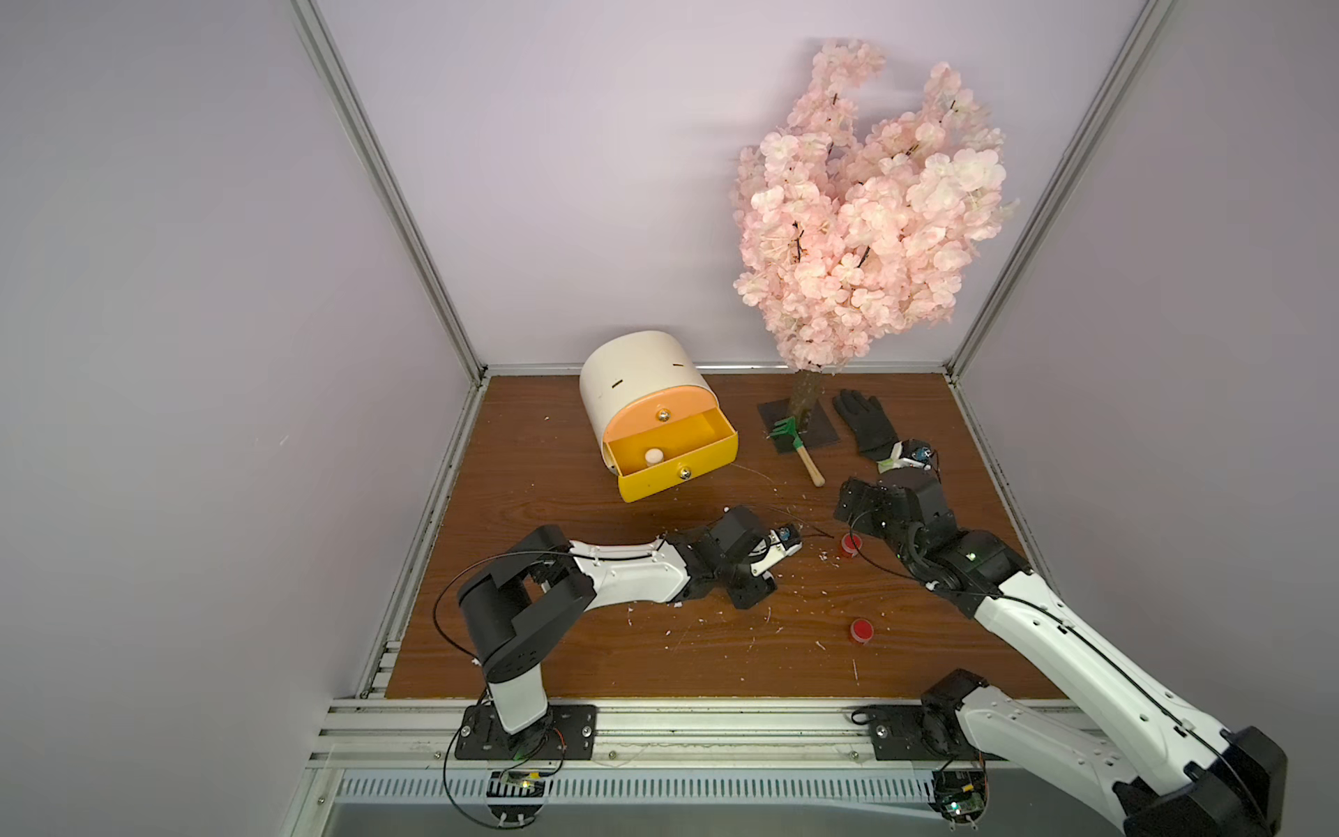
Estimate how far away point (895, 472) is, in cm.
61.2
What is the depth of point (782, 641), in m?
0.833
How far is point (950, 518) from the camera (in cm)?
57.6
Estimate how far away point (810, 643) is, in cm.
83.1
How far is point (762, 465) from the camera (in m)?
1.069
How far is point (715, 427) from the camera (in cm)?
97.4
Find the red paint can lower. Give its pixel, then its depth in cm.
(862, 629), 81.4 cm
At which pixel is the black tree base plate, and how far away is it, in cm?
(817, 430), 110.5 cm
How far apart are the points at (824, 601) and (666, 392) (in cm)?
45.4
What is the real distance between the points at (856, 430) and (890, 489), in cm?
53.2
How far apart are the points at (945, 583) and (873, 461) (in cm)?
54.8
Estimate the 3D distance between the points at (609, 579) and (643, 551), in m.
0.087
